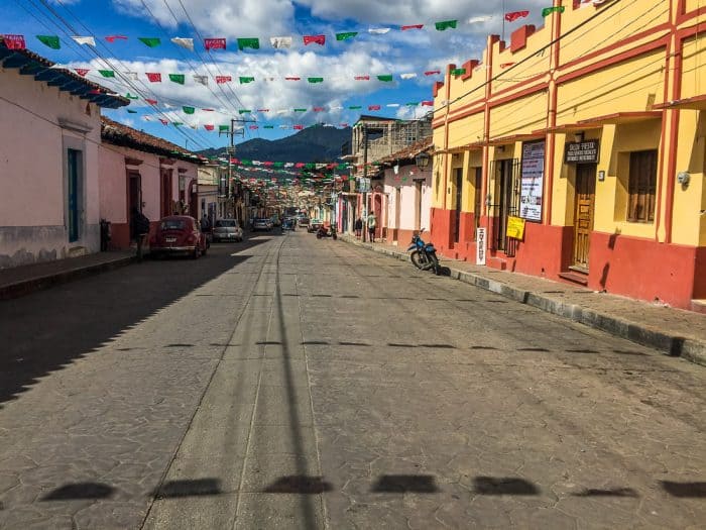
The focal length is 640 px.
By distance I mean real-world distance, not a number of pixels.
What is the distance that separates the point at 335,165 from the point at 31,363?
102 ft

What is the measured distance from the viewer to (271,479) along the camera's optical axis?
3910 mm

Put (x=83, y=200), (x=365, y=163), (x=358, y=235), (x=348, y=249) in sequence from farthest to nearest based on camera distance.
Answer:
(x=358, y=235) > (x=365, y=163) > (x=348, y=249) > (x=83, y=200)

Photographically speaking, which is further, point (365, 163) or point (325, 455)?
point (365, 163)

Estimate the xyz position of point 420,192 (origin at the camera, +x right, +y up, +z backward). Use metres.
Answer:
(3.19, 3.45, -30.66)

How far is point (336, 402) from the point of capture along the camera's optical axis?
17.9 ft

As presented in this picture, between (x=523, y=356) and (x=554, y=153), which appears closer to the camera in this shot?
(x=523, y=356)

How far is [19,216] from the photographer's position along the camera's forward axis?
1573 centimetres

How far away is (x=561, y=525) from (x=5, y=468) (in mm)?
3335

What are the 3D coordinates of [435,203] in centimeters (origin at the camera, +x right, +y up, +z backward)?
(336, 252, -2636)

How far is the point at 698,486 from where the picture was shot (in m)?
3.96

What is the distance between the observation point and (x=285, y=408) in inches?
208

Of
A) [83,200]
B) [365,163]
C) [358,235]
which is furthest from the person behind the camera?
[358,235]

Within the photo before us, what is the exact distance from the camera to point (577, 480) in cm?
402

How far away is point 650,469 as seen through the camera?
4.20 meters

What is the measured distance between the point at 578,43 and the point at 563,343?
8286 mm

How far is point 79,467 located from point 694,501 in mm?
3721

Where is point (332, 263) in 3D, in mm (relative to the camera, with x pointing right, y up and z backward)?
(-665, 32, -20750)

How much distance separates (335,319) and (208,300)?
10.1 feet

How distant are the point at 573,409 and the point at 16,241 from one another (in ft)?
46.9

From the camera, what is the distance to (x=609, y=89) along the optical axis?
12664 millimetres

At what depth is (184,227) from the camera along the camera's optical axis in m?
22.3

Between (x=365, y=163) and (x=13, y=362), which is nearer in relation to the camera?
(x=13, y=362)
